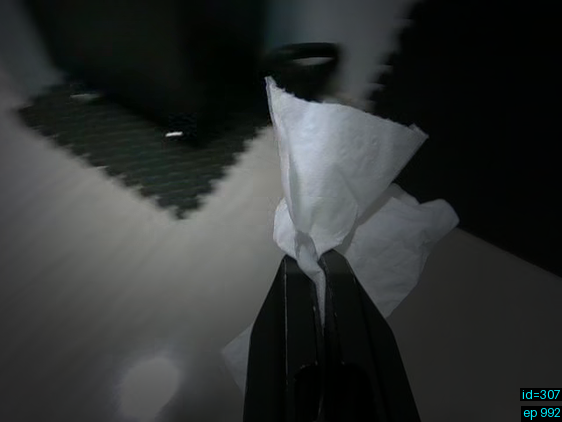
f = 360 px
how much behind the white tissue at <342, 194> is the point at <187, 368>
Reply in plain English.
Behind the white tissue at <342, 194>, at a greater camera distance, sits the point at <187, 368>, by 64.5 cm.
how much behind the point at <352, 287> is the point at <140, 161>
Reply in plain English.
The difference in camera distance, the point at <140, 161> minus the point at <352, 287>, is 84.9 cm.
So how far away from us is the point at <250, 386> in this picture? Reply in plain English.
From where the picture was taken, the point at <250, 386> is about 6.4 cm away.
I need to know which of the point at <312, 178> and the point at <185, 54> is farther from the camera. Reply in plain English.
Of the point at <312, 178> and the point at <185, 54>, the one sitting further away is the point at <185, 54>.
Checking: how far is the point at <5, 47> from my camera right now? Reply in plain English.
The depth of the point at <5, 47> is 85.6 cm.
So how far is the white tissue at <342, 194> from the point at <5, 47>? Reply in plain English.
The distance of the white tissue at <342, 194> from the point at <5, 47> is about 108.9 cm.
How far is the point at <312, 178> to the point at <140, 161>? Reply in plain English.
From the point at <312, 178> to the point at <140, 161> it is 92.2 cm.
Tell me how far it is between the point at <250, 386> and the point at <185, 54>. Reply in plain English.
As the crow flies, the point at <250, 386> to the point at <185, 54> is 82.7 cm.
